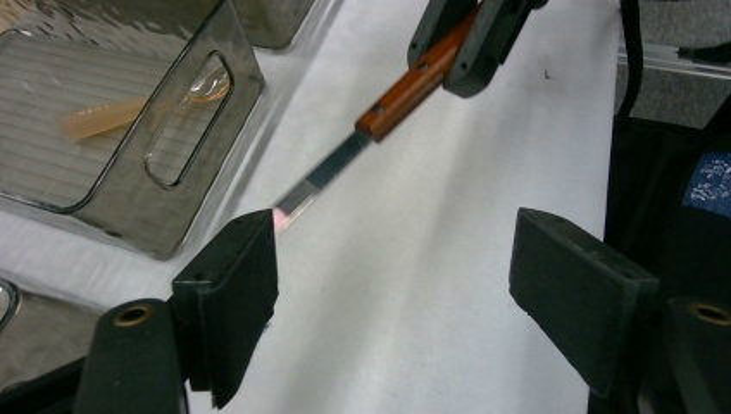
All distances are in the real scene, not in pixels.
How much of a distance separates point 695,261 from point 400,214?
179 millimetres

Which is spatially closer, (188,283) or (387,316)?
(188,283)

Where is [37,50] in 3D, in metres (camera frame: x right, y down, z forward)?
(-0.279, -0.133, 0.316)

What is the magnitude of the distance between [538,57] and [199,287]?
28.9 cm

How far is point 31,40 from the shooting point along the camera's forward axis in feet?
1.059

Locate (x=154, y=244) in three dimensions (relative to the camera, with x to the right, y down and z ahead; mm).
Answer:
(-119, 21, 211)

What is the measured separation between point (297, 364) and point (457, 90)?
157mm

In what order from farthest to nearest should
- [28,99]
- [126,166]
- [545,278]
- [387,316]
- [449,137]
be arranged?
[28,99], [449,137], [387,316], [126,166], [545,278]

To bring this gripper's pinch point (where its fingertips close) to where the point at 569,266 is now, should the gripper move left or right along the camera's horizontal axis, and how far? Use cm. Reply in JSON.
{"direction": "right", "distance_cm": 3.3}

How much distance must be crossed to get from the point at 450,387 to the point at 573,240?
0.137 m

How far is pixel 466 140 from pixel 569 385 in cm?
15.2

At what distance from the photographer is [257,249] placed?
0.084 meters

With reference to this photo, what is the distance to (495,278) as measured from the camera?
0.684 feet

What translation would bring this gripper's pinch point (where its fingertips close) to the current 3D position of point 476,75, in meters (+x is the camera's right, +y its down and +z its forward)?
(0.036, -0.062, 0.040)

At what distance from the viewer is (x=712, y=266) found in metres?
0.219

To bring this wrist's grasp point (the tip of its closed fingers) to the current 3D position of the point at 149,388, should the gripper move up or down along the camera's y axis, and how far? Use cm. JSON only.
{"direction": "down", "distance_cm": 1.7}

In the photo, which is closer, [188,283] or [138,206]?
[188,283]

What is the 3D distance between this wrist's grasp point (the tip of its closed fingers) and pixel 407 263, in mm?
106

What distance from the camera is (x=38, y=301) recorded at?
0.500 ft

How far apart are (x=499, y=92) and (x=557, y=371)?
0.181m

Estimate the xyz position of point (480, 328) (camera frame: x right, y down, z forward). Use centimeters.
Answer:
(6.1, 6.4, 19.8)

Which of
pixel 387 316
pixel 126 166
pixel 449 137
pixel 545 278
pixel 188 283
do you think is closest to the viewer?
pixel 188 283

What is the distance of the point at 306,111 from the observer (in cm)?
26.9

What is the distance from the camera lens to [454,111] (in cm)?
26.0

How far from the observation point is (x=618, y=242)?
0.807 ft

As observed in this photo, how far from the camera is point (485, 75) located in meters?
0.156
